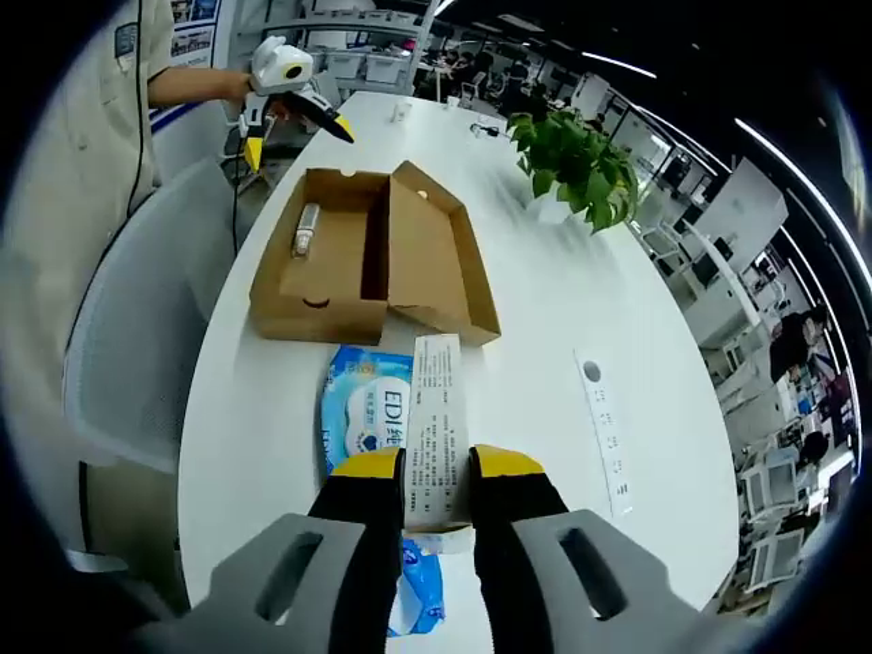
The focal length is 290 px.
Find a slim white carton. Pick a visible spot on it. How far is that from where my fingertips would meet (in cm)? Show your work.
Where the fingertips would meet: at (461, 439), depth: about 12.8 cm
Slim white carton: at (436, 425), depth: about 12.4 cm
Ahead = object depth - fingertip depth = 12.4 - 12.8 = -0.4 cm
Right of the fingertips: about -1.2 cm
Down from the fingertips: about -0.9 cm
Straight-line distance = sqrt(ahead^2 + right^2 + down^2) = sqrt((-0.4)^2 + (-1.2)^2 + (-0.9)^2) = 1.6 cm
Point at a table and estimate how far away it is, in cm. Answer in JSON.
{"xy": [545, 327], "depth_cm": 46.5}
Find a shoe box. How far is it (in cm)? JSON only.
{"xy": [357, 252], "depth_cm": 44.2}
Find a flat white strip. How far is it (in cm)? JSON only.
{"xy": [605, 429], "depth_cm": 37.7}
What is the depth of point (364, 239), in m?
0.465
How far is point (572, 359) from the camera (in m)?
0.441
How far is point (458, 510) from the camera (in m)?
0.089
